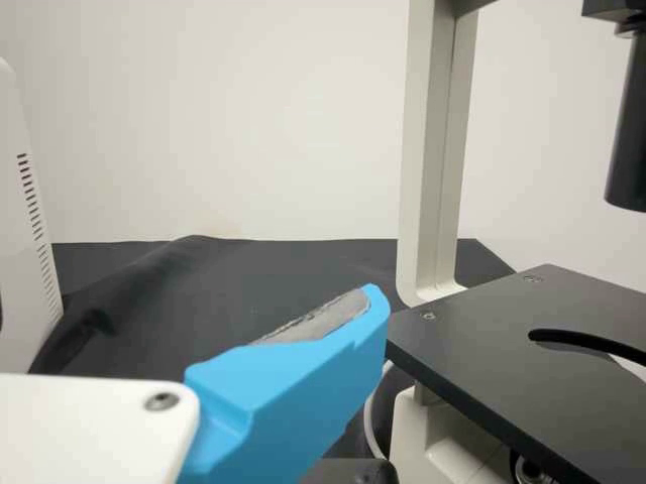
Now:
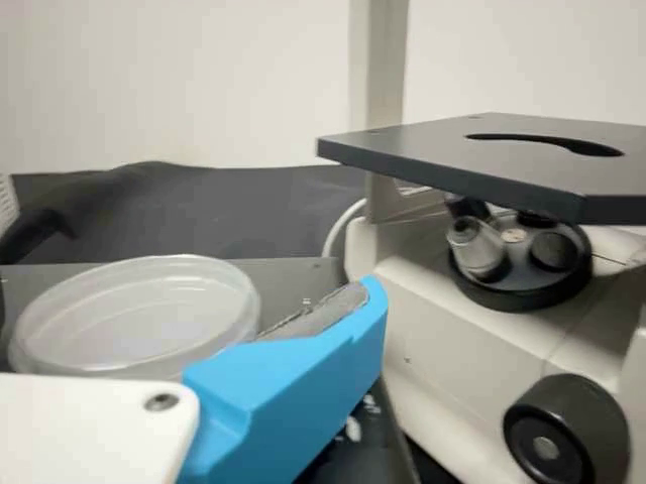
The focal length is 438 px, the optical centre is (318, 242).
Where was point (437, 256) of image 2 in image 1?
[494, 448]
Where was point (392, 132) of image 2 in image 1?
[448, 317]
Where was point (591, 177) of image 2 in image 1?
out of view
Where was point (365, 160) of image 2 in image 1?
[426, 375]
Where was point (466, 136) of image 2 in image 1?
[529, 335]
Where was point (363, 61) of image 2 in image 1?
[417, 233]
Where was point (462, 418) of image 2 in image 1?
out of view
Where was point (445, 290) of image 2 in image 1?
out of view
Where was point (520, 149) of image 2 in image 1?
[594, 384]
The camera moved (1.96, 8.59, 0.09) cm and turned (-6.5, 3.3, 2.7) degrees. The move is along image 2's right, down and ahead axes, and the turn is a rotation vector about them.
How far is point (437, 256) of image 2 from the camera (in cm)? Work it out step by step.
Same point in image 1: (494, 448)
Lens distortion: small
With the camera's turn undone = (494, 448) rotated by (6.5, -3.3, -2.7) degrees = (466, 379)
Disparity in y = 379 - 256 = 123 px
Pixels from centre = 379 - 242 = 137 px
Depth = (focal length * move down - pixels from centre * move ahead) / disparity = (438 * 8.59 - 137 * 0.09) / 123 = (3762.42 - 12.33) / 123 = 3750.09 / 123 = 30.5 cm
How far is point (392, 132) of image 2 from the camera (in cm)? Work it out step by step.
Same point in image 1: (448, 317)
Lens distortion: small
With the camera's turn undone = (448, 317) rotated by (6.5, -3.3, -2.7) degrees = (422, 260)
Disparity in y = 260 - 132 = 128 px
Pixels from centre = 260 - 242 = 18 px
Depth = (focal length * move down - pixels from centre * move ahead) / disparity = (438 * 8.59 - 18 * 0.09) / 128 = (3762.42 - 1.62) / 128 = 3760.8 / 128 = 29.4 cm
